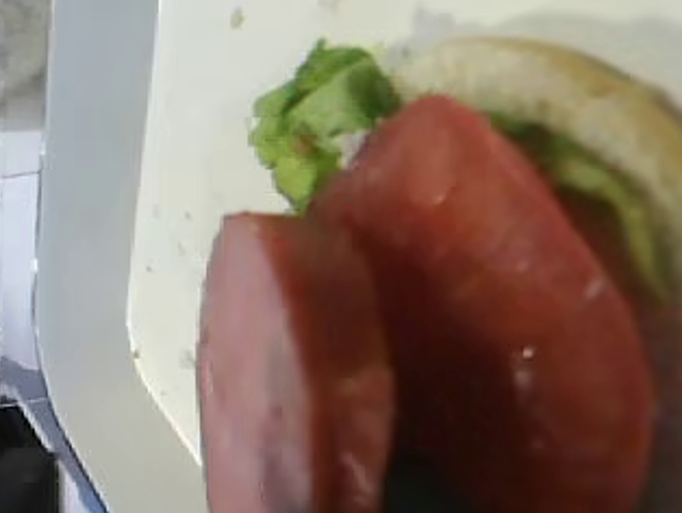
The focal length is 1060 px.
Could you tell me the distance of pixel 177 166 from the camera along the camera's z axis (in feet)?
0.830

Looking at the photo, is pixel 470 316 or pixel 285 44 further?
pixel 285 44

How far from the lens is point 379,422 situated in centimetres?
11.0

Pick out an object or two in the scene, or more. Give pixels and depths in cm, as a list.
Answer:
- patty [298, 472]: 11.0 cm
- red tomato slice [496, 342]: 12.8 cm

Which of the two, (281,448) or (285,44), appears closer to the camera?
(281,448)

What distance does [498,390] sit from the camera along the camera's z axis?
129mm

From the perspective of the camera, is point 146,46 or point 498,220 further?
point 146,46

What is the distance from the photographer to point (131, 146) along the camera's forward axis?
26.6 cm

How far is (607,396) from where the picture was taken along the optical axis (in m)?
0.121

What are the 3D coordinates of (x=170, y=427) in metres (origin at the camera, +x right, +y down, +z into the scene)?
(-0.045, 0.045, 0.278)

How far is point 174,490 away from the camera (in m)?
0.263

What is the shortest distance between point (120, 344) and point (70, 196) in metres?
0.048

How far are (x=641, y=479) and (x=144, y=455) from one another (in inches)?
6.83

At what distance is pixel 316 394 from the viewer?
108 mm

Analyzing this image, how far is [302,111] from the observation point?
6.31 inches

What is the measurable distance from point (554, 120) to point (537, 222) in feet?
0.051

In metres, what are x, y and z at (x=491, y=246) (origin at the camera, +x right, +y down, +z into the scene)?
(0.018, -0.001, 0.128)
